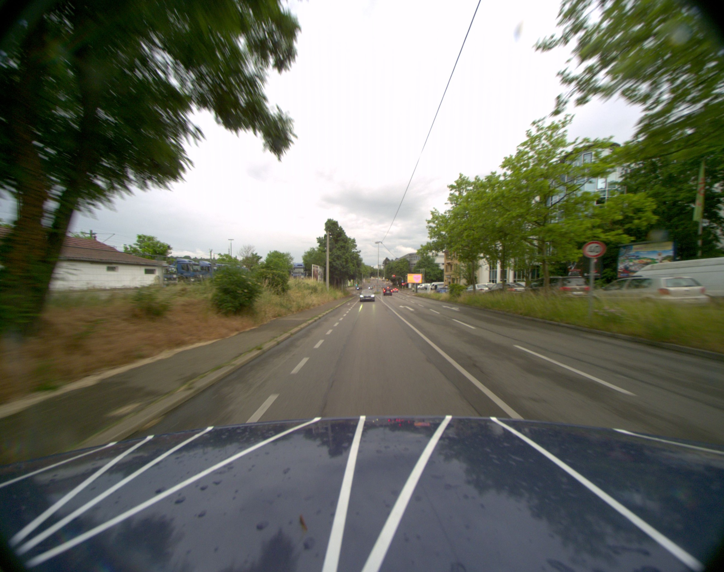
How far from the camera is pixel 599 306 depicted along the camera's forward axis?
928 cm

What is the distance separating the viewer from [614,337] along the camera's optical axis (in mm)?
7814

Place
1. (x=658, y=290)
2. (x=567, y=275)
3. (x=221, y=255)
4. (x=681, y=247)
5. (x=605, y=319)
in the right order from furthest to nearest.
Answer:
(x=221, y=255) → (x=567, y=275) → (x=681, y=247) → (x=658, y=290) → (x=605, y=319)

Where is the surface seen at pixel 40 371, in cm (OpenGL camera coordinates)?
(-487, -124, -383)

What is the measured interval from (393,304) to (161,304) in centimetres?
2112

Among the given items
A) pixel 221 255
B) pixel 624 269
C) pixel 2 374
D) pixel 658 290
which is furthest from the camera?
pixel 221 255

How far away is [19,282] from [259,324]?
21.5ft

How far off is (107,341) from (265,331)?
15.2 ft

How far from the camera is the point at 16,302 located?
4.07 meters

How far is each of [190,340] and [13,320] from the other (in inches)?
122

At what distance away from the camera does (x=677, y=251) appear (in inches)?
718

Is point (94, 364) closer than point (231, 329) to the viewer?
Yes

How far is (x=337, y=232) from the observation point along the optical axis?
142 feet

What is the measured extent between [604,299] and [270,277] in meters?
16.5

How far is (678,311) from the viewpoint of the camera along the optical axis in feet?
25.8

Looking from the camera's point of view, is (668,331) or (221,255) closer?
(668,331)

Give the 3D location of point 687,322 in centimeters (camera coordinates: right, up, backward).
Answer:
(839, -87, -658)

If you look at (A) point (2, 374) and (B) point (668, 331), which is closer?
(A) point (2, 374)

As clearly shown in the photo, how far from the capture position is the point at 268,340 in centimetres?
799

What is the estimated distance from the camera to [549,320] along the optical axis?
10933 mm

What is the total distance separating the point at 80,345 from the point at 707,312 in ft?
48.2

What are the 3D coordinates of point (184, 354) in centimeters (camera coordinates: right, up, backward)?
(-431, -158, -611)

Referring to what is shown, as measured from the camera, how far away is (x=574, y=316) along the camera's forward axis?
396 inches
